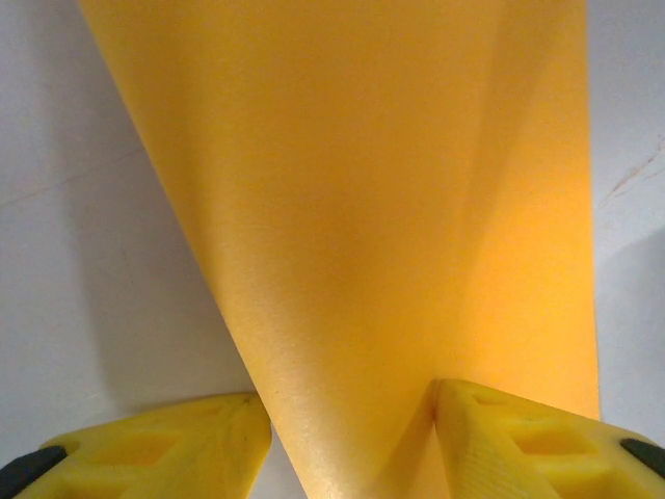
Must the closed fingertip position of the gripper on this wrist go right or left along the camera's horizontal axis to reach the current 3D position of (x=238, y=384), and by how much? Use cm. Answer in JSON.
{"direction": "left", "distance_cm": 2.1}

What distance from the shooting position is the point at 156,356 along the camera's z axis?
78 millimetres

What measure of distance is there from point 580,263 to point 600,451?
0.06 meters

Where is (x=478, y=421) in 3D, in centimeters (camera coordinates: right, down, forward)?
(2.5, 3.0, 7.0)

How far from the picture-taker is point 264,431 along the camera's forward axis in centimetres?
8.8

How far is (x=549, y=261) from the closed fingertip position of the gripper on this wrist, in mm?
60

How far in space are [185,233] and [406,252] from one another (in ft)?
0.14

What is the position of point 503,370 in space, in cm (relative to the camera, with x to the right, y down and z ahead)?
(4.3, 3.1, 10.3)

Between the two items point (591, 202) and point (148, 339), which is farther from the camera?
point (591, 202)

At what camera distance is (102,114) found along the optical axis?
63mm

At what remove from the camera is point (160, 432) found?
0.07 m

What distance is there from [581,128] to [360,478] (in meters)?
0.09

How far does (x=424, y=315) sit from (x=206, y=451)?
5.0cm

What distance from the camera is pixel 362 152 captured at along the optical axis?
0.07 meters

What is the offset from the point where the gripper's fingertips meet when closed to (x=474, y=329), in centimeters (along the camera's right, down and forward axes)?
(3.1, -1.6, 0.1)

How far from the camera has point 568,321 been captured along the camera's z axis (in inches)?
4.27

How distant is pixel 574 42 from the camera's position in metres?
0.08

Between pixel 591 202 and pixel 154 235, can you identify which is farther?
pixel 591 202

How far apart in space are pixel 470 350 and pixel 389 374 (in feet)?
0.07

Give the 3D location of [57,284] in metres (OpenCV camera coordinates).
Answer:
(-0.047, 0.006, 0.069)

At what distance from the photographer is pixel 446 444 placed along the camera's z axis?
8.7cm

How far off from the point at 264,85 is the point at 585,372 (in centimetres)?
11.8

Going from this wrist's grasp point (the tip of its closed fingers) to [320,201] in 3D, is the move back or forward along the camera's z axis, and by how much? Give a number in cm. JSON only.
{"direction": "back", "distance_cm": 2.0}

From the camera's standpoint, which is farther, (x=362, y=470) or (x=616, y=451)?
(x=362, y=470)

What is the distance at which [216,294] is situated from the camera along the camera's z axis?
73 mm
